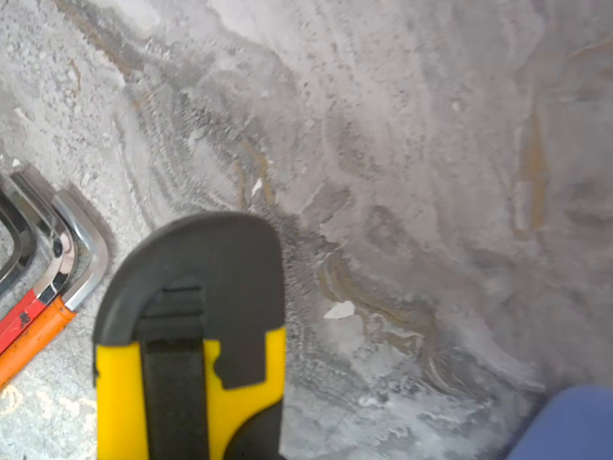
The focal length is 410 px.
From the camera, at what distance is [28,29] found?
0.530ft

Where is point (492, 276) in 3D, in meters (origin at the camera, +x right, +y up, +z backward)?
(0.073, -0.019, -0.205)

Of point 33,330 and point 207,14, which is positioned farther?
point 207,14

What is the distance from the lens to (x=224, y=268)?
0.071m

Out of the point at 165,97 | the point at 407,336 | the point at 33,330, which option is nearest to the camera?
the point at 33,330

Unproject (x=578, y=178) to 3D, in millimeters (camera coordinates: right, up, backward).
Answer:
(105, 19, -215)

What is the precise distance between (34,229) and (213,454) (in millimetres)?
139

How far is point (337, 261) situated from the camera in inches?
7.49

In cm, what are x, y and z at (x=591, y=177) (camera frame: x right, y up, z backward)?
(11.0, 1.9, -21.7)

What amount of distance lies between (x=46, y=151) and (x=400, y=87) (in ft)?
0.523

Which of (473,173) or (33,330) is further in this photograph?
(473,173)

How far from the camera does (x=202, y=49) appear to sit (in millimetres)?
181

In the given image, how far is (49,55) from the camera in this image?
0.536ft

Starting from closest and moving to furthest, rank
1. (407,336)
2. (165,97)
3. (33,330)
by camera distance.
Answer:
(33,330) < (165,97) < (407,336)

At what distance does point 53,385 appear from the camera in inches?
6.19

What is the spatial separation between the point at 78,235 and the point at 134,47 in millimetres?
84

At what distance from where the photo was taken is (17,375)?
153 millimetres

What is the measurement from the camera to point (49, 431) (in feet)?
0.510

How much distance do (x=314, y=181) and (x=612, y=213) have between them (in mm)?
121

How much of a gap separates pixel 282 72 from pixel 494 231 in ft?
0.361

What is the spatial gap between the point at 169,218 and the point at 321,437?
0.113 m

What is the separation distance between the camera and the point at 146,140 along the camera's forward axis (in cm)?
17.3
